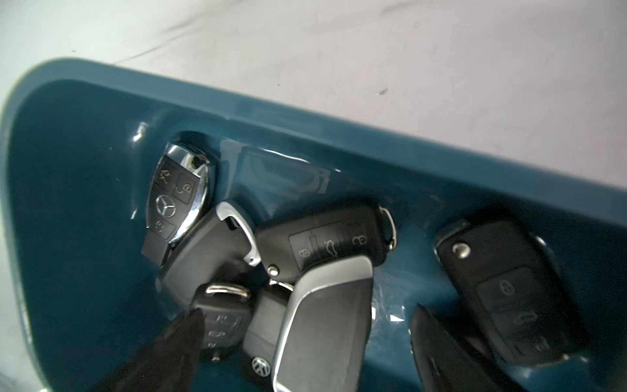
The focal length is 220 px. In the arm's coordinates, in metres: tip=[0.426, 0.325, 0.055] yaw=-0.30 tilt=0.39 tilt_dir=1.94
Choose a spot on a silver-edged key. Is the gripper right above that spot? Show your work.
Silver-edged key: pixel (326, 322)
Spot straight below the gripper: (310, 317)
Error right in the image ≈ 0.008 m
Error up in the image ≈ -0.001 m
Image right, in the arm's axes = (cos(yaw), sin(yaw)) = (cos(-0.30), sin(-0.30)) = (0.955, -0.296)
Image up, in the arm's axes = (-sin(yaw), cos(yaw)) = (0.296, 0.955)
Move = error right * image right + error up * image up = 0.008 * (0.955, -0.296) + (-0.001) * (0.296, 0.955) = (0.007, -0.003) m
Target = tip + move = (0.426, 0.325) + (0.007, -0.003) = (0.433, 0.322) m
Length of the move = sqrt(0.007^2 + (-0.003)^2) = 0.008 m
Lined up (within 0.02 m)? 0.008 < 0.02, so yes
